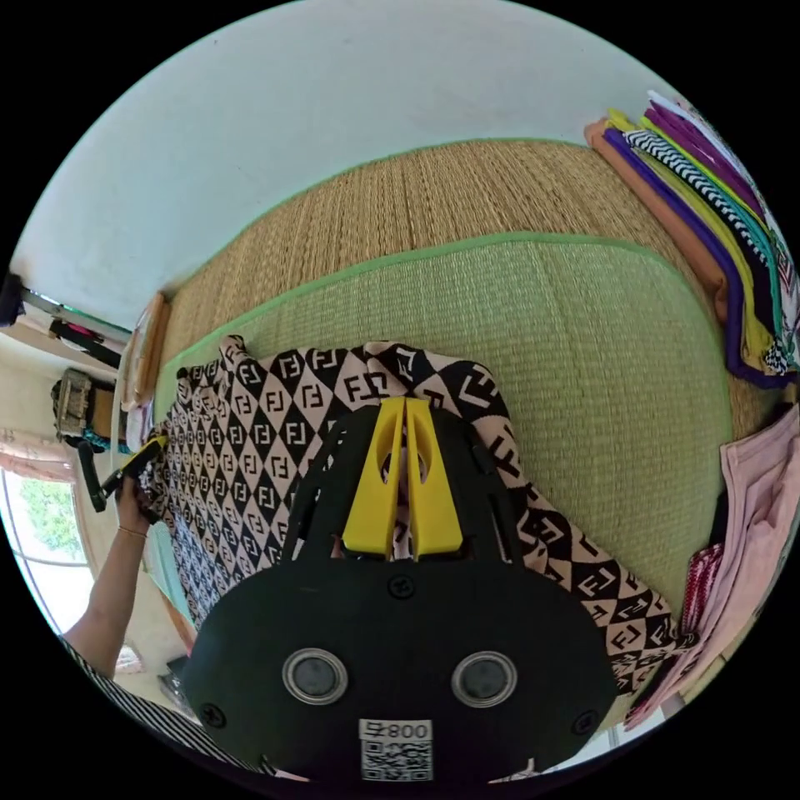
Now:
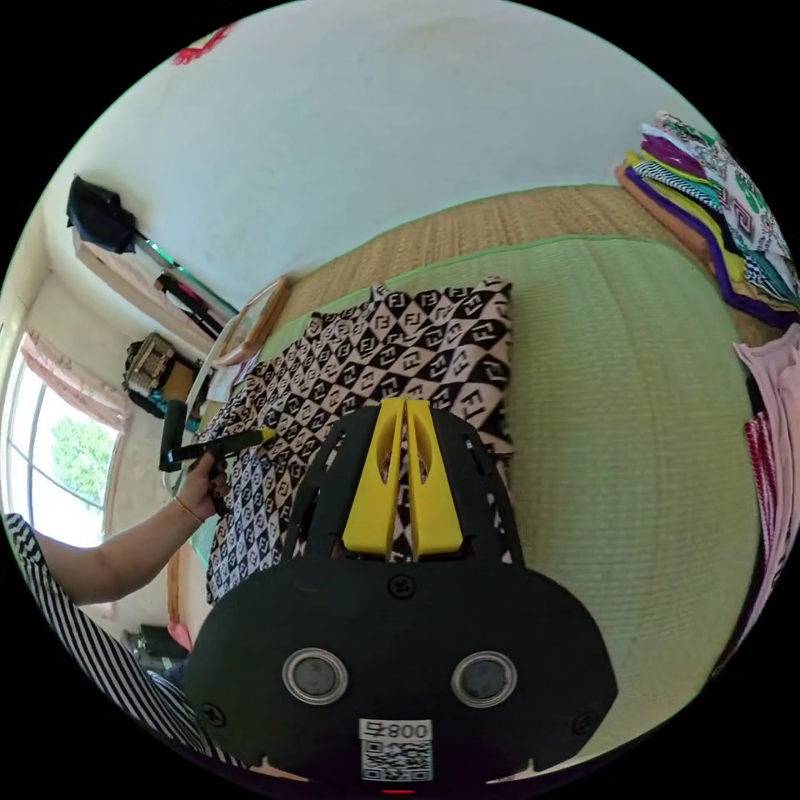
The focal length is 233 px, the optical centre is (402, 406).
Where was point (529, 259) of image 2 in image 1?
[441, 283]
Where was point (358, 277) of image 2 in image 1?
[223, 298]
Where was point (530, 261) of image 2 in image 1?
[442, 287]
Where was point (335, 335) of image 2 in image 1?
[203, 407]
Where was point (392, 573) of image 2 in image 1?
on the gripper
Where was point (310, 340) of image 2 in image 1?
[184, 407]
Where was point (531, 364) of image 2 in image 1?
hidden
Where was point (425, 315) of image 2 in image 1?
[288, 396]
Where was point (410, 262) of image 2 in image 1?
[275, 278]
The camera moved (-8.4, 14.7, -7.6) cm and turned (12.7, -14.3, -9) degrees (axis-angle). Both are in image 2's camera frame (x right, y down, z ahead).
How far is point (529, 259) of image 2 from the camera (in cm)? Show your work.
Same point in image 1: (441, 283)
Lens distortion: too large to triangulate
Estimated depth: about 25.2 cm
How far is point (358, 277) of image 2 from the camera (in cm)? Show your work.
Same point in image 1: (223, 298)
Lens distortion: too large to triangulate
Estimated depth: about 46.0 cm
